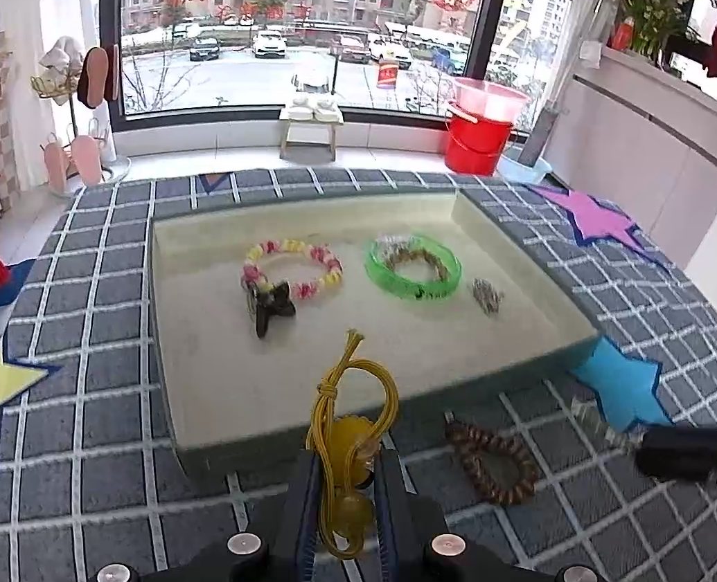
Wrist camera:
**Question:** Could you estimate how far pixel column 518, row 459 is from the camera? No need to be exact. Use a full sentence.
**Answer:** Relative to the camera, pixel column 518, row 459 sits at a depth of 21 cm.

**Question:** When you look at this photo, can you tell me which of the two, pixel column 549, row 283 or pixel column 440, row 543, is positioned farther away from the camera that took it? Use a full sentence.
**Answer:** Comparing pixel column 440, row 543 and pixel column 549, row 283, the more distant object is pixel column 549, row 283.

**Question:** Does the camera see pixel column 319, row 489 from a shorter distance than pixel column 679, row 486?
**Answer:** yes

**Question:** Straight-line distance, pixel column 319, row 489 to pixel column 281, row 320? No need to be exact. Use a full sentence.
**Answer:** The 3D distance between pixel column 319, row 489 and pixel column 281, row 320 comes to 18 cm.

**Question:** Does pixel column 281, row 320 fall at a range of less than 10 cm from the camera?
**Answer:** no

